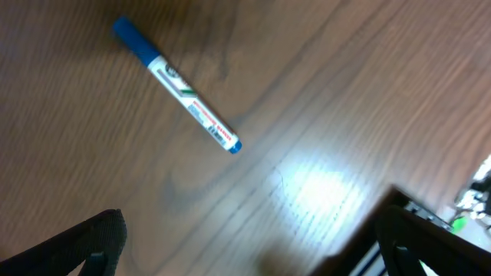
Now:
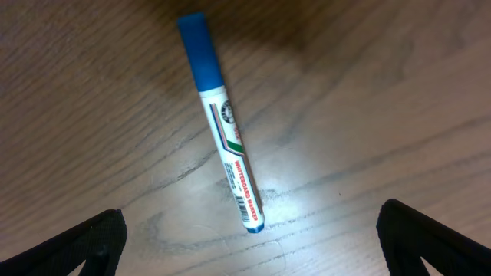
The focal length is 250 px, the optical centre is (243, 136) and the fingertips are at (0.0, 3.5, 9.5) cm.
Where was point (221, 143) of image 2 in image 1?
[177, 93]
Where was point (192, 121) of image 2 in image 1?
[156, 92]
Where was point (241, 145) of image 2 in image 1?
[192, 90]
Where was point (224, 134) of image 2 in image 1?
[175, 86]
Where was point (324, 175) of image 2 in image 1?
[267, 85]
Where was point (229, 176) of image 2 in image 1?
[195, 115]
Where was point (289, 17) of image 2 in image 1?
out of view
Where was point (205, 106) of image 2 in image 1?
[154, 73]
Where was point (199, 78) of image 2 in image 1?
[142, 57]
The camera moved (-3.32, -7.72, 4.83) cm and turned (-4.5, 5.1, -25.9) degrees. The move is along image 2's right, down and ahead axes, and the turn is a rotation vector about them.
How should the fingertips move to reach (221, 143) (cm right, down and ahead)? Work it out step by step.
In image 1: (177, 93)
Lens distortion: small
Without the rotation = (177, 93) rotated by (4.5, -5.1, 25.9) degrees = (183, 41)
Shift in y = 41 − 143 = -102 px
Pixels from centre = 41 − 136 = -95 px
Depth = (focal length × move down − pixels from centre × move ahead) ÷ shift = (250 × (-7.72) − (-95) × 4.83) ÷ (-102) = (-1930 − (-458.85)) ÷ (-102) = -1471.15 ÷ (-102) = 14.4 cm
Right of the camera = (x − centre x) × depth ÷ focal length = (221 − 243) × 14.4 ÷ 250 = -1.3 cm
Down from the camera = (y − centre y) × depth ÷ focal length = (143 − 136) × 14.4 ÷ 250 = 0.4 cm
Offset = (right, down, depth) − fingertips = (-1.3, 0.4, 14.4) − (0.0, 3.5, 9.5) = (-1.3, -3.1, 4.9) cm
Would the fingertips close on that exact spot? no
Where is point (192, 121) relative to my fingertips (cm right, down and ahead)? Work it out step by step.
In image 1: (156, 92)
Lens distortion: small
Without the rotation = (156, 92) rotated by (4.5, -5.1, 25.9) degrees = (163, 29)
Shift in y = 29 − 121 = -92 px
Pixels from centre = 29 − 136 = -107 px
Depth = (focal length × move down − pixels from centre × move ahead) ÷ shift = (250 × (-7.72) − (-107) × 4.83) ÷ (-92) = (-1930 − (-516.81)) ÷ (-92) = -1413.19 ÷ (-92) = 15.4 cm
Right of the camera = (x − centre x) × depth ÷ focal length = (192 − 243) × 15.4 ÷ 250 = -3.1 cm
Down from the camera = (y − centre y) × depth ÷ focal length = (121 − 136) × 15.4 ÷ 250 = -0.9 cm
Offset = (right, down, depth) − fingertips = (-3.1, -0.9, 15.4) − (0.0, 3.5, 9.5) = (-3.1, -4.4, 5.9) cm
Would the fingertips close on that exact spot? no
